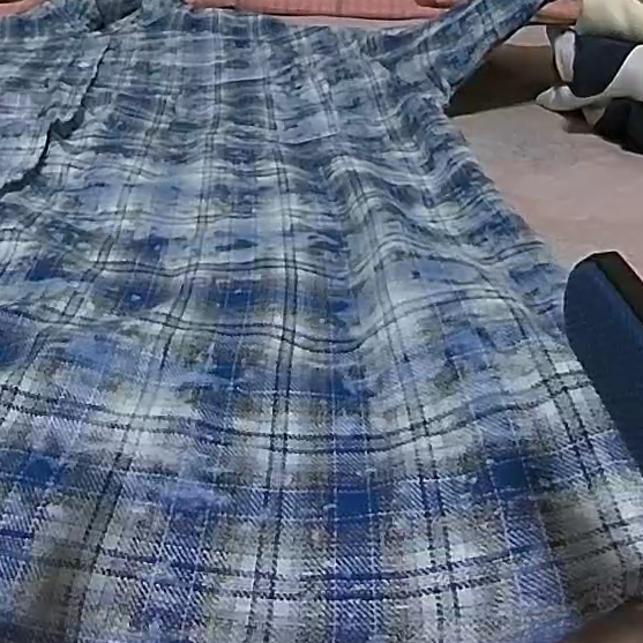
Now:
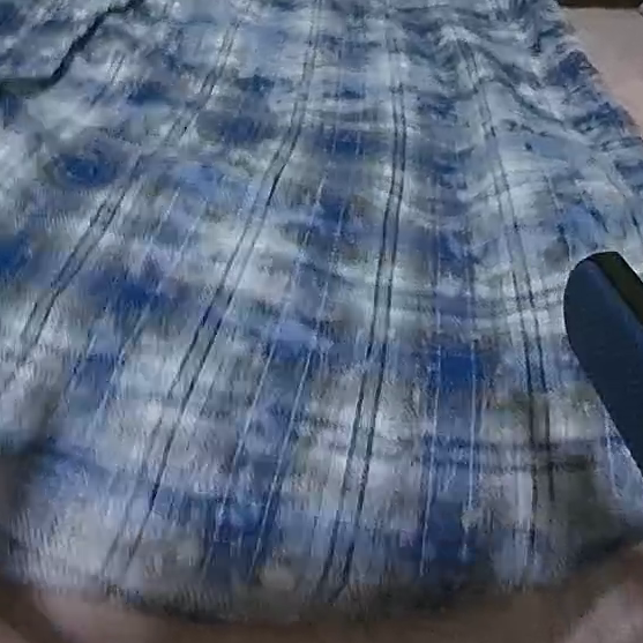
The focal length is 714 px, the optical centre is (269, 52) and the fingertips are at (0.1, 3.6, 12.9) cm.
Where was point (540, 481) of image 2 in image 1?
[444, 600]
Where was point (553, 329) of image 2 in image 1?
[449, 452]
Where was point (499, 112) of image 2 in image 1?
[387, 242]
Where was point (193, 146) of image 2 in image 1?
[89, 317]
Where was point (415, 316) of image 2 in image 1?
[311, 459]
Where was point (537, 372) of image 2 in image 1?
[433, 497]
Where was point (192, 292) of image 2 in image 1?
[92, 461]
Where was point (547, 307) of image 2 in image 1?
[441, 432]
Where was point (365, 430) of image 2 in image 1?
[266, 574]
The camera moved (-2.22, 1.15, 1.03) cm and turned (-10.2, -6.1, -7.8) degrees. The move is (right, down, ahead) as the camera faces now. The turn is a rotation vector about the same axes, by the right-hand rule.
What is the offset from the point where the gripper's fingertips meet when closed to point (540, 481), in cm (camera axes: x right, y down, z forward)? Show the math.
Same point in image 1: (444, 600)
Lens distortion: too large to triangulate
Depth by eye ~ 12.9 cm
Right of the camera ~ 6.0 cm
Down from the camera ~ 9.5 cm
From the fingertips = (right, down, depth) - fingertips = (6.0, 9.5, 12.9) - (0.1, 3.6, 12.9) = (5.9, 5.9, 0.0) cm
Between the fingers? no
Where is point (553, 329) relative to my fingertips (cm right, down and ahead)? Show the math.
Same point in image 1: (449, 452)
Lens distortion: too large to triangulate
Depth by eye ~ 17.1 cm
Right of the camera ~ 7.7 cm
Down from the camera ~ 7.5 cm
From the fingertips = (right, down, depth) - fingertips = (7.7, 7.5, 17.1) - (0.1, 3.6, 12.9) = (7.6, 3.9, 4.2) cm
Between the fingers? no
